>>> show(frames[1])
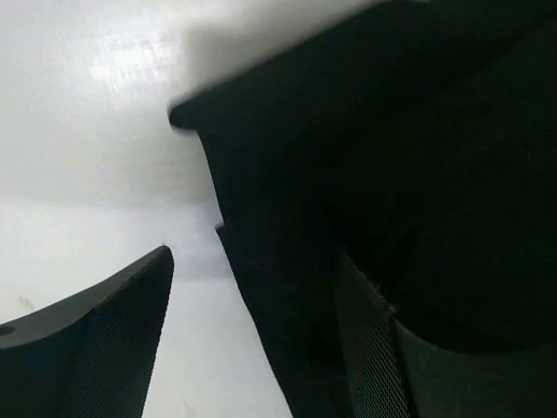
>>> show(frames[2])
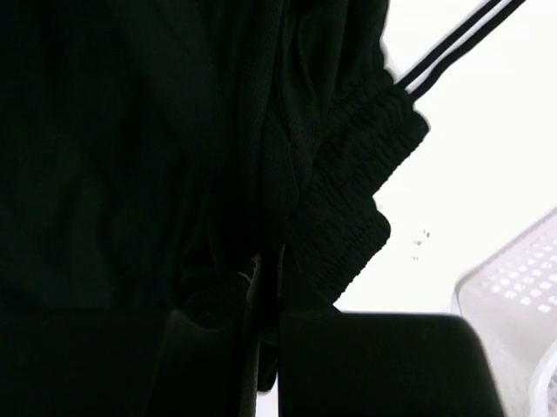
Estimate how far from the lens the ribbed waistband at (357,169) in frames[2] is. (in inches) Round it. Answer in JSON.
{"result_in": 8}
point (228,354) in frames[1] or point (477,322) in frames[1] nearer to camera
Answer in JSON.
{"result": "point (477,322) in frames[1]"}
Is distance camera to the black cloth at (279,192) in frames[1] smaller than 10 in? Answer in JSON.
{"result": true}
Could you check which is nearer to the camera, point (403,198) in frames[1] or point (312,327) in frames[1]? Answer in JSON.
{"result": "point (403,198) in frames[1]"}
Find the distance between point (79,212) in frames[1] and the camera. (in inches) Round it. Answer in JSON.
{"result_in": 7}
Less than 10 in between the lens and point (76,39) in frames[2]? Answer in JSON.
{"result": true}
